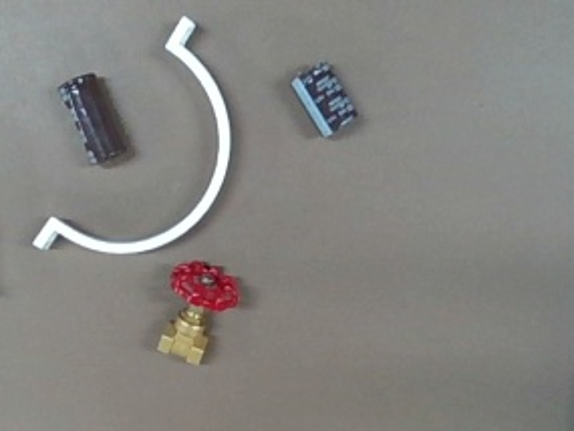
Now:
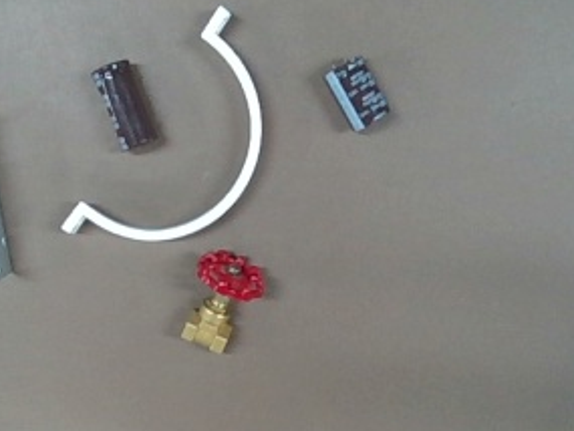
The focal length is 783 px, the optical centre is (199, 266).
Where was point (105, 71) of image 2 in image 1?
[71, 85]
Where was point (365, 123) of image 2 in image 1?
[333, 129]
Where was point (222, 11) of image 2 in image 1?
[186, 21]
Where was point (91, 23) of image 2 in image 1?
[57, 38]
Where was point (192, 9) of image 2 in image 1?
[157, 20]
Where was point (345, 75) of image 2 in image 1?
[311, 81]
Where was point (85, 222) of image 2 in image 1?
[57, 237]
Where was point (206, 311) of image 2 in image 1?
[181, 322]
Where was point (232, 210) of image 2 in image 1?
[204, 220]
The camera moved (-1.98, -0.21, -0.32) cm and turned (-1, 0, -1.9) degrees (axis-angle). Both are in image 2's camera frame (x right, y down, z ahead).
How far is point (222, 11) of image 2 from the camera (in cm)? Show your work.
Match in image 1: (186, 21)
Lens distortion: small
With the camera's turn undone = (186, 21) rotated by (1, 0, 1.9) degrees = (194, 6)
Shift in x = 194 - 222 = -28 px
Pixels from centre = 194 - 199 = -5 px
Depth = (focal length · move right - pixels from centre · move ahead) / shift = (783 · (-1.98) - (-5) · (-0.32)) / (-28) = (-1550.34 - 1.6) / (-28) = -1551.94 / (-28) = 55.4 cm
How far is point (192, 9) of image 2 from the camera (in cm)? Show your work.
Match in image 1: (157, 20)
Lens distortion: small
With the camera's turn undone = (157, 20) rotated by (1, 0, 1.9) degrees = (165, 4)
Shift in x = 165 - 192 = -27 px
Pixels from centre = 165 - 199 = -34 px
Depth = (focal length · move right - pixels from centre · move ahead) / shift = (783 · (-1.98) - (-34) · (-0.32)) / (-27) = (-1550.34 - 10.88) / (-27) = -1561.22 / (-27) = 57.8 cm
